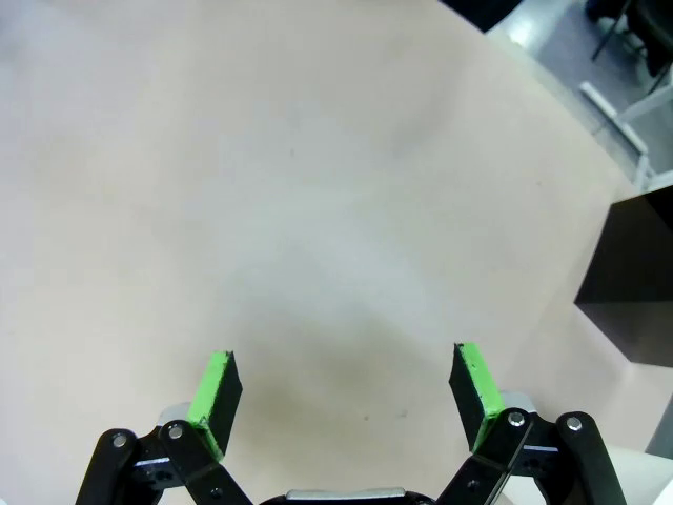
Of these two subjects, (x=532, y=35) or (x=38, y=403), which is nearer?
(x=38, y=403)

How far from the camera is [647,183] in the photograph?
4.172 feet

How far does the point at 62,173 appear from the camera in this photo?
0.766 ft

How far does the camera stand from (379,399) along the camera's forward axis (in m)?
0.254

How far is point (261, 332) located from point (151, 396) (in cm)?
9.0

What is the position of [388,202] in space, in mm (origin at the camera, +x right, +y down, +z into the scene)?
(37, -41, 267)

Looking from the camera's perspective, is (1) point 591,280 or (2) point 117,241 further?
(1) point 591,280

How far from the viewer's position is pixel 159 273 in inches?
9.44

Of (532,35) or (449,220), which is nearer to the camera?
(449,220)

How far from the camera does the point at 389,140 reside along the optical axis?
0.891ft

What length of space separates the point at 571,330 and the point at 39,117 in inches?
19.02

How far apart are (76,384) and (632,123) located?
203.0 centimetres

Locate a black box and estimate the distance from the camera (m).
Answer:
(631,284), 0.225 m

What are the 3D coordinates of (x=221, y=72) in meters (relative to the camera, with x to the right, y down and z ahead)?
(-0.087, -0.143, 0.258)

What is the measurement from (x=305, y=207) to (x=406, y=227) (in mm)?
72

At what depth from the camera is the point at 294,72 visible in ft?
0.872

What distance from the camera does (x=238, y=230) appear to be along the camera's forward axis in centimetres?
25.0

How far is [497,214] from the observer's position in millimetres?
280
